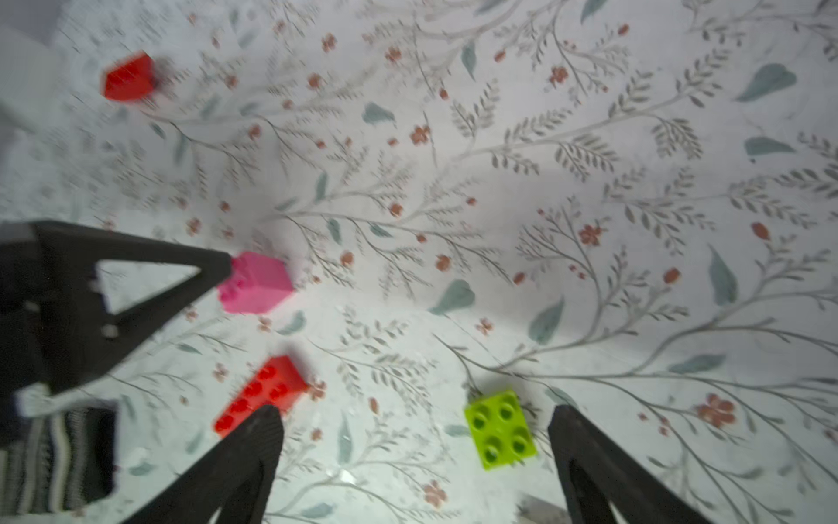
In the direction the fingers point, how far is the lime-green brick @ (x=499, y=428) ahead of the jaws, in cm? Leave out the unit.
4.5
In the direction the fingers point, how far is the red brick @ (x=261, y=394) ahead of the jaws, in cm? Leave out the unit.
8.6
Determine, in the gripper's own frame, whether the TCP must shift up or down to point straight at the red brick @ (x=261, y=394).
down
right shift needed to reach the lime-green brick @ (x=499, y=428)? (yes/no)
yes
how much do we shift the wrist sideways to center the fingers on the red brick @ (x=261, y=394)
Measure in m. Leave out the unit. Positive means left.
0.114
